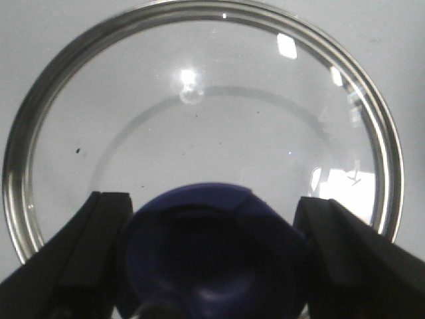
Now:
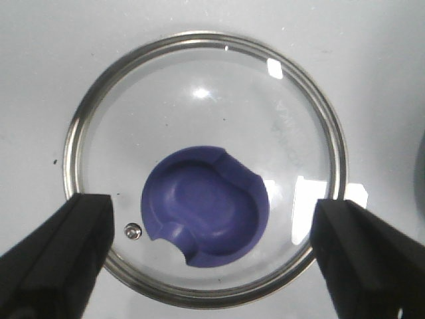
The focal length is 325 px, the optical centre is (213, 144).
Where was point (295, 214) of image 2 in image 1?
hidden
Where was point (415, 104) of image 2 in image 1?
out of view
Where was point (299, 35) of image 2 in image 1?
[346, 20]
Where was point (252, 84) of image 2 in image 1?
[291, 74]
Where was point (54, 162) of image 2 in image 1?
[78, 151]
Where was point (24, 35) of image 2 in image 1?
[48, 16]
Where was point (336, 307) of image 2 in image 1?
on the gripper
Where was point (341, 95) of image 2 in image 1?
[390, 88]
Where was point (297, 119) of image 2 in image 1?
[338, 114]
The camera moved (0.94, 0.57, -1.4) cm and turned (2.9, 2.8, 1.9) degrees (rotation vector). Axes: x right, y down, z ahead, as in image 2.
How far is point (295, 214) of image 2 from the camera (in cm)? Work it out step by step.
In image 1: hidden, so can't triangulate
Estimated depth ≈ 22.0 cm
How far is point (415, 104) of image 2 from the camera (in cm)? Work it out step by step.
In image 1: out of view, so can't triangulate
Estimated depth ≈ 21.0 cm
